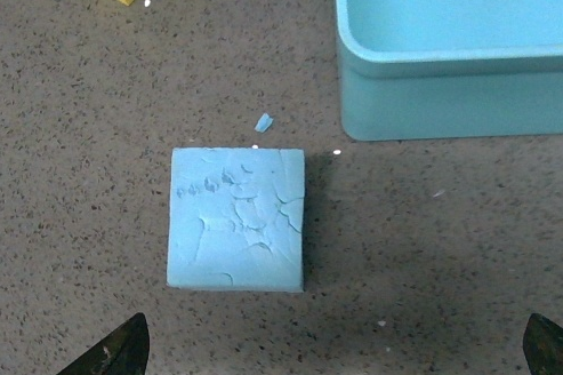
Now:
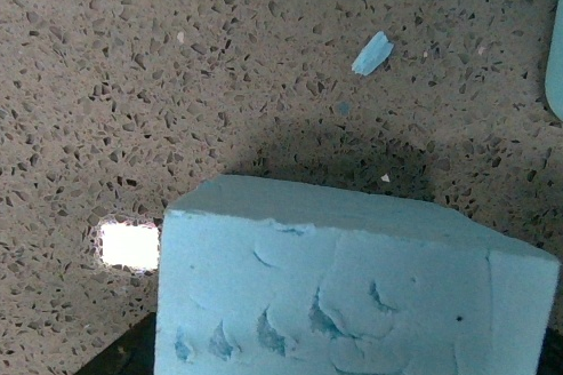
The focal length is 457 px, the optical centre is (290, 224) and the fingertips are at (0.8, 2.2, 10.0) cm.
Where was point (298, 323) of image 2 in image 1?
[218, 180]
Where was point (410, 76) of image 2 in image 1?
[283, 130]
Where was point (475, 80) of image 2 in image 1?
[313, 128]
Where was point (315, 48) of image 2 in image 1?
[239, 124]
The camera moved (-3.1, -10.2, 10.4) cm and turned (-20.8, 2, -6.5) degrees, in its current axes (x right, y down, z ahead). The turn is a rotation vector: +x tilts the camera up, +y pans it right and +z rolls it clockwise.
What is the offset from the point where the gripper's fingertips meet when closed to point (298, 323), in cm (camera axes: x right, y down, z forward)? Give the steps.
Same point in image 1: (218, 180)
Lens distortion: small
Corrected for the turn = (218, 180) rotated by (20.8, -2, 6.5) degrees = (209, -13)
Shift in y = -13 − 323 = -336 px
Pixels from centre = -13 − 224 = -237 px
Depth = (focal length × move down − pixels from centre × move ahead) / shift = (457 × (-10.2) − (-237) × 10.4) / (-336) = (-4661.4 − (-2464.8)) / (-336) = -2196.6 / (-336) = 6.5 cm
Right of the camera = (x − centre x) × depth / focal length = (298 − 290) × 6.5 / 457 = 0.1 cm
Down from the camera = (y − centre y) × depth / focal length = (323 − 224) × 6.5 / 457 = 1.4 cm
From the fingertips = (right, down, depth) − fingertips = (0.1, 1.4, 6.5) − (0.8, 2.2, 10.0) = (-0.7, -0.8, -3.5) cm
Between the fingers? no
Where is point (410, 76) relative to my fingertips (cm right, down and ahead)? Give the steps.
Same point in image 1: (283, 130)
Lens distortion: small
Corrected for the turn = (283, 130) rotated by (20.8, -2, 6.5) degrees = (287, -67)
Shift in y = -67 − 76 = -143 px
Pixels from centre = -67 − 224 = -291 px
Depth = (focal length × move down − pixels from centre × move ahead) / shift = (457 × (-10.2) − (-291) × 10.4) / (-143) = (-4661.4 − (-3026.4)) / (-143) = -1635 / (-143) = 11.4 cm
Right of the camera = (x − centre x) × depth / focal length = (410 − 290) × 11.4 / 457 = 3.0 cm
Down from the camera = (y − centre y) × depth / focal length = (76 − 224) × 11.4 / 457 = -3.7 cm
From the fingertips = (right, down, depth) − fingertips = (3.0, -3.7, 11.4) − (0.8, 2.2, 10.0) = (2.2, -5.9, 1.4) cm
Between the fingers? no
